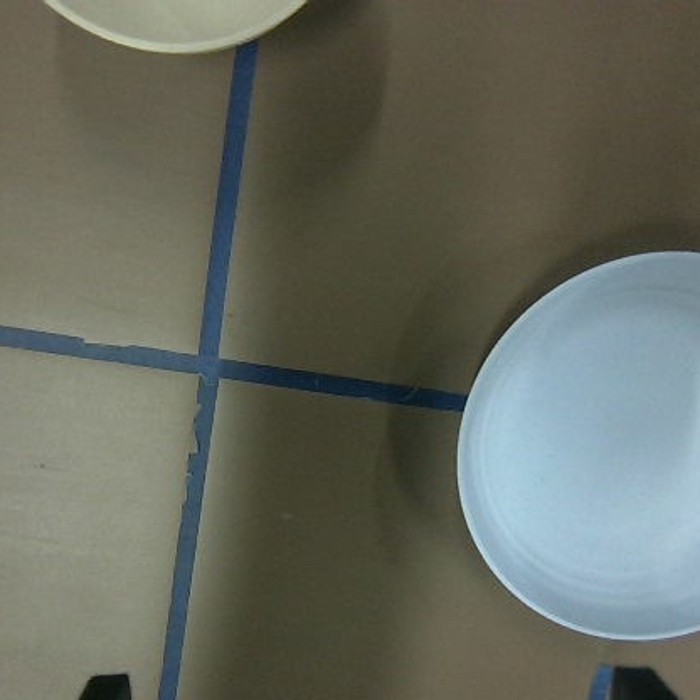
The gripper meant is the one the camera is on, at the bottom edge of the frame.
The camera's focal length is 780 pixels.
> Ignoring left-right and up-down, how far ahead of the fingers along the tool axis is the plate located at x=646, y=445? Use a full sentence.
The plate located at x=646, y=445 lies ahead of the gripper tips, along the gripper axis, by 0.258 m.
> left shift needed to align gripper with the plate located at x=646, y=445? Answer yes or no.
No
